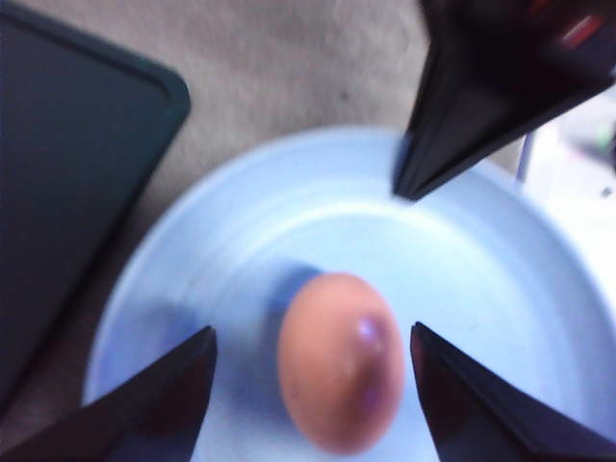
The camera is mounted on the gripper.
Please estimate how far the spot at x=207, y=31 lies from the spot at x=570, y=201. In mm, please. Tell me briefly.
Straight line: 282 mm.
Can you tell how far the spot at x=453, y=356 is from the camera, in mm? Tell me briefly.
103 mm.
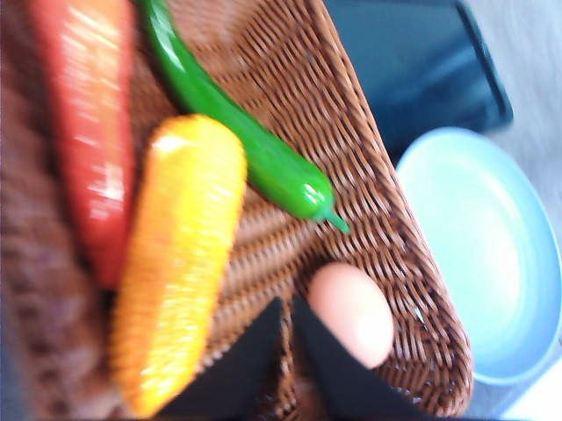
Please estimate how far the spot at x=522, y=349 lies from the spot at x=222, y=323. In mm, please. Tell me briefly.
Straight line: 268 mm.
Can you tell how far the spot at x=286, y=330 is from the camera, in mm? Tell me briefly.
204 mm.
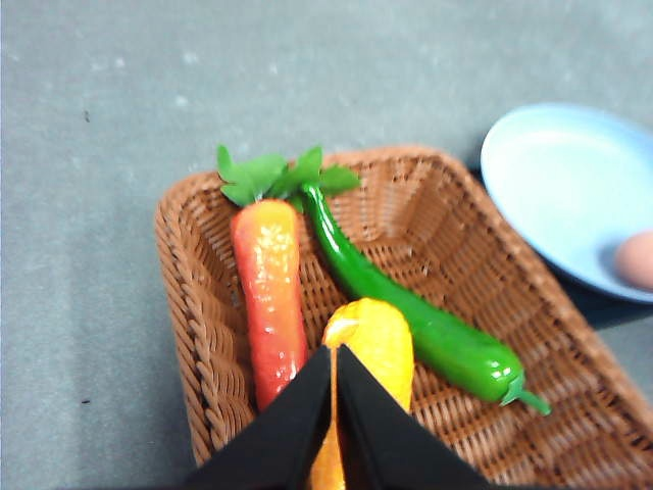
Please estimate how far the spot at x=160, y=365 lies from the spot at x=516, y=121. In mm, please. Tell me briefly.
Straight line: 350 mm.
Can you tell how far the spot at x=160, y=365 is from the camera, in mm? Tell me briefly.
264 mm.
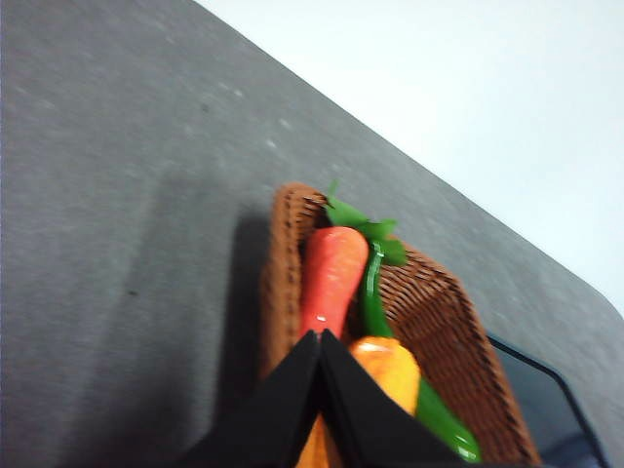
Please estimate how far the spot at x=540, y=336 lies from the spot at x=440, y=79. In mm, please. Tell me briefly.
Straight line: 427 mm.
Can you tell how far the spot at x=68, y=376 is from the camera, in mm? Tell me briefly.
197 mm.
